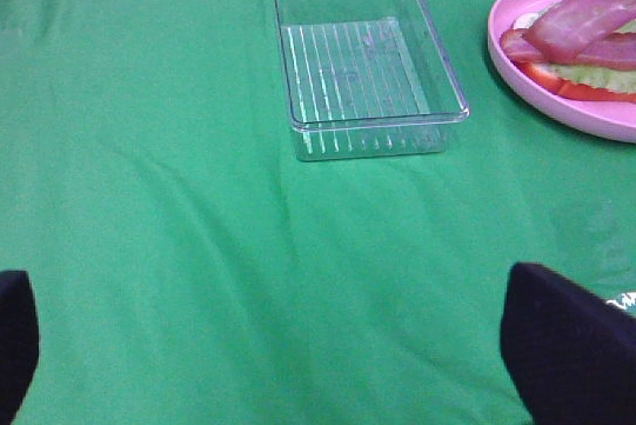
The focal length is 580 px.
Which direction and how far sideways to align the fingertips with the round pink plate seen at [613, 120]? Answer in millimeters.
267 mm to the right

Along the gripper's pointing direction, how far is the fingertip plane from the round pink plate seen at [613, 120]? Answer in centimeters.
32.2 cm

